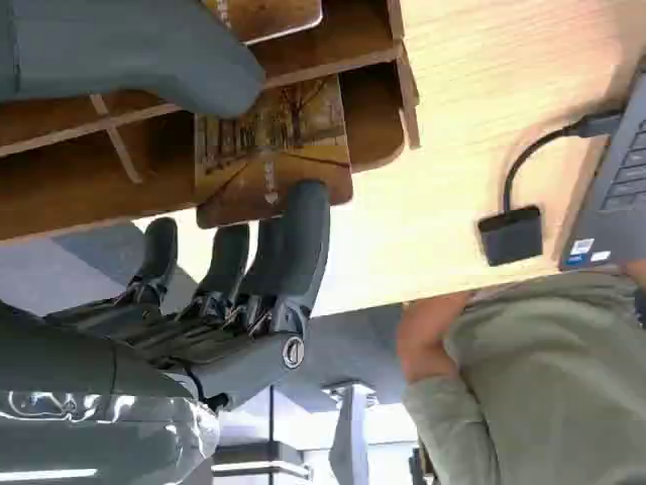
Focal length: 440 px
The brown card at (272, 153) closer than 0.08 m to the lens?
No.
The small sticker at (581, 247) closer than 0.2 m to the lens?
No.
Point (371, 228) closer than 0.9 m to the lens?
Yes.
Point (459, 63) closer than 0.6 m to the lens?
Yes.
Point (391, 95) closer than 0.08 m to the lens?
No.
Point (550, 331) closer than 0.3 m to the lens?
No.
